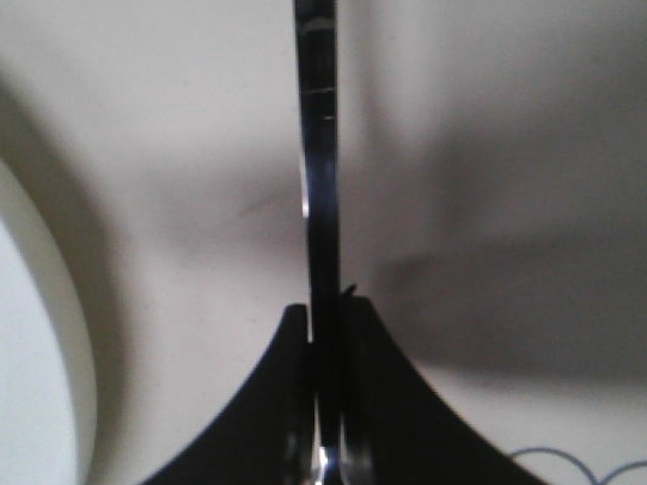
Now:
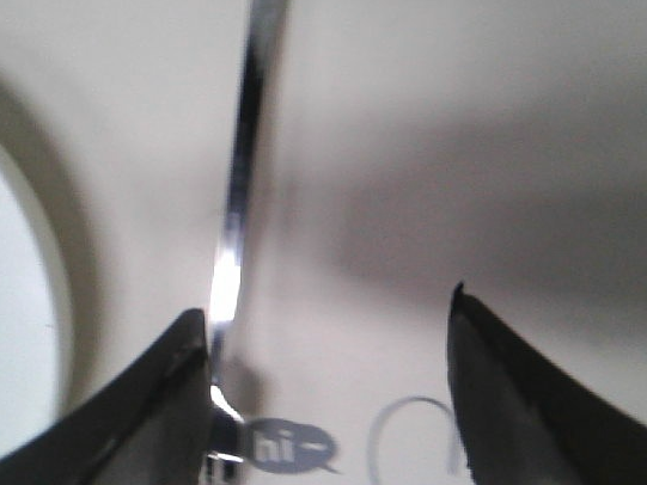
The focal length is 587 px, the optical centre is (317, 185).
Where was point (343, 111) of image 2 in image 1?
[428, 73]
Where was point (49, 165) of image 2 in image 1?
[42, 159]
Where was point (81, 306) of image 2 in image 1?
[99, 330]
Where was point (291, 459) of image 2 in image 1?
out of view
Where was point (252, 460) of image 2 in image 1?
out of view
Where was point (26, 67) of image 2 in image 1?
out of view
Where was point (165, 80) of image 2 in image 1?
[178, 40]
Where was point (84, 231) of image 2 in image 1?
[92, 240]
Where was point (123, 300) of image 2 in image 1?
[148, 324]
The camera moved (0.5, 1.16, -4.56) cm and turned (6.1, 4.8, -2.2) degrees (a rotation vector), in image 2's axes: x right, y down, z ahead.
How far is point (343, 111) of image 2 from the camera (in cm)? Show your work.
In image 1: (428, 73)
Lens distortion: small
Corrected for the turn = (428, 73) rotated by (-6.1, -4.8, 2.2) degrees = (379, 141)
Parallax in x = 379 - 343 = 36 px
Pixels from centre = 379 - 317 = 62 px
Depth = (focal length · move right - pixels from centre · move ahead) / parallax = (587 · 0.5 - 62 · (-4.56)) / 36 = (293.5 - (-282.72)) / 36 = 576.22 / 36 = 16.0 cm
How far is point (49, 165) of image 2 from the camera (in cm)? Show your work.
In image 1: (42, 159)
Lens distortion: small
Corrected for the turn = (42, 159) rotated by (-6.1, -4.8, 2.2) degrees = (-21, 210)
Parallax in x = -21 - 49 = -70 px
Pixels from centre = -21 - 317 = -338 px
Depth = (focal length · move right - pixels from centre · move ahead) / parallax = (587 · 0.5 - (-338) · (-4.56)) / (-70) = (293.5 - 1541.28) / (-70) = -1247.78 / (-70) = 17.8 cm
